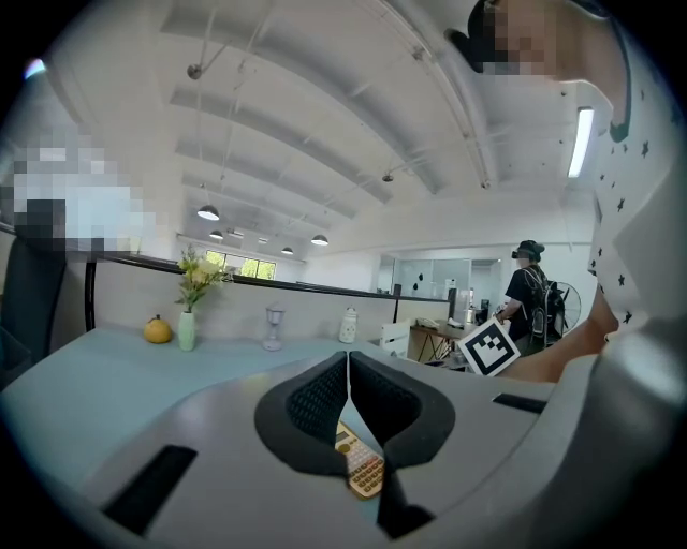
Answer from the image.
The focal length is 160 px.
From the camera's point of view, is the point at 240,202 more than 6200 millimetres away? Nope.
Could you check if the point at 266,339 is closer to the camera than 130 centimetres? Yep.
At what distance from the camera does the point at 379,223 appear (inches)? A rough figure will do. 182
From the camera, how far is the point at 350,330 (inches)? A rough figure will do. 30
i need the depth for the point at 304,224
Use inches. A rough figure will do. 219
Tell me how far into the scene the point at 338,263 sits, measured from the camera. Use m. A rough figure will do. 5.40
